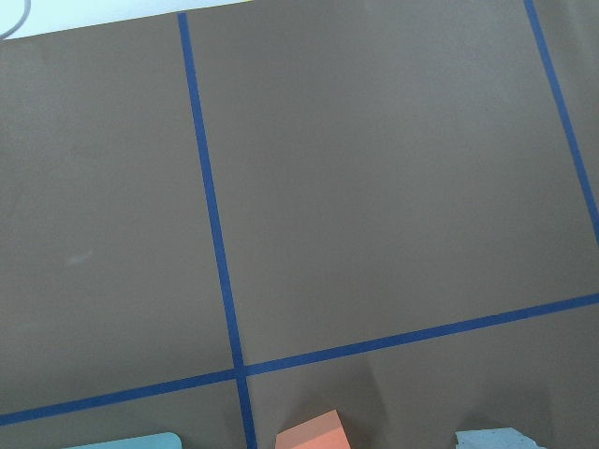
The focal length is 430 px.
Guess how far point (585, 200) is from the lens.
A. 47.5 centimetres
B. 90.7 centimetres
A

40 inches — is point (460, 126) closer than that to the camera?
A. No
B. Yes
B

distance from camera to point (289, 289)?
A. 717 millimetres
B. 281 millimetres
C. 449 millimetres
C

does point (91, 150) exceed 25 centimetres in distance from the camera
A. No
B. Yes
B

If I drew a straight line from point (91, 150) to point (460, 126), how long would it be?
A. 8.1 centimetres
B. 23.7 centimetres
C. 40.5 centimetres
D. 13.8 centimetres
C

